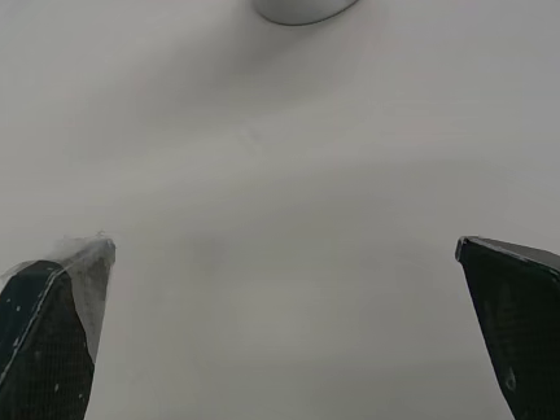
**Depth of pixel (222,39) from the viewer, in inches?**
About 8.2 in

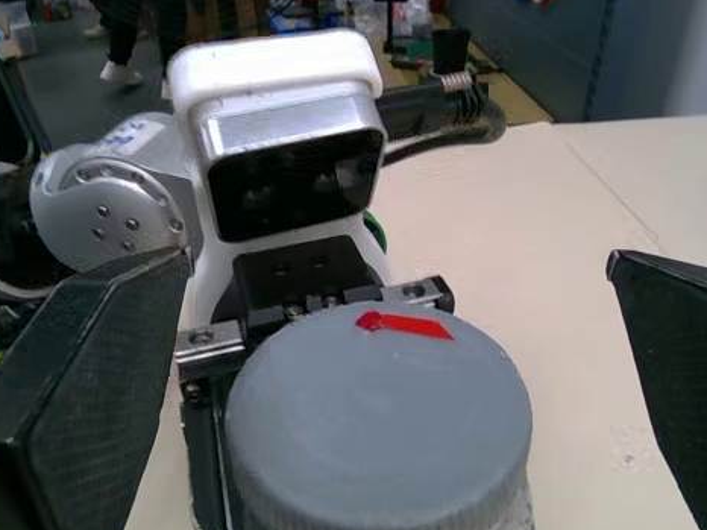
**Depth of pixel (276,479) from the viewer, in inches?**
About 2.9 in

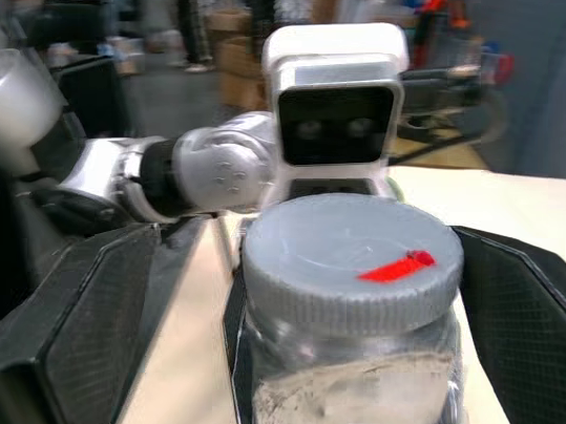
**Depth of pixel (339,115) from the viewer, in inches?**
About 5.5 in

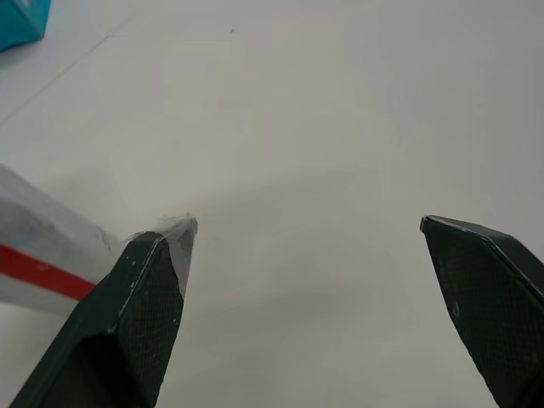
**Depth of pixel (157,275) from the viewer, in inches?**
About 2.8 in

